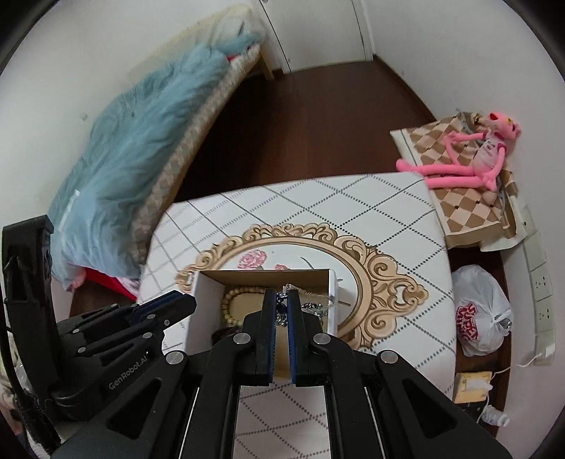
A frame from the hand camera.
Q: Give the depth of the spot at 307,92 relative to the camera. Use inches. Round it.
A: around 55 in
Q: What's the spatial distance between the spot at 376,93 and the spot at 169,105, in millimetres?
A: around 1319 mm
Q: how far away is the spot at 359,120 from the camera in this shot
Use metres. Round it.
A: around 1.07 m
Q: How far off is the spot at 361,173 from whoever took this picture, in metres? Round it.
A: around 0.90 m
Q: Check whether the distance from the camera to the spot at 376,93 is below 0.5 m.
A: nope
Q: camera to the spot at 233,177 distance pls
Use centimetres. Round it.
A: around 115 cm
